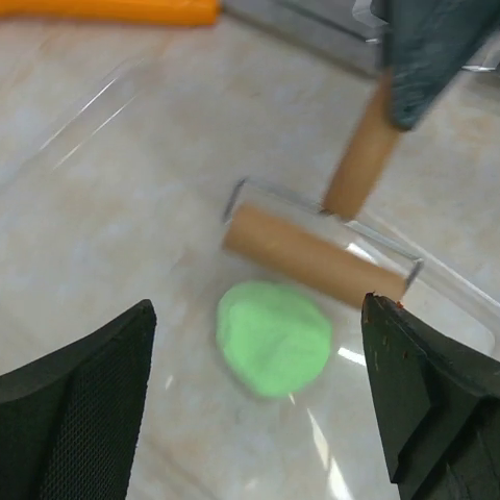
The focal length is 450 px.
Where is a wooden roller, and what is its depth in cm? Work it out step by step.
Pixel: (265, 239)
Edges: (229, 222), (398, 299)
Apparent size = √((398 − 229)² + (299 − 222)²) = 186 px
Real size ≈ 10.0 cm
Depth = focal length × real size / apparent size = 450 × 10.0 / 186 = 24.2 cm
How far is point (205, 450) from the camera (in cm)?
28.8
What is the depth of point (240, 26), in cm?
40.5
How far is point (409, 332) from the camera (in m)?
0.108
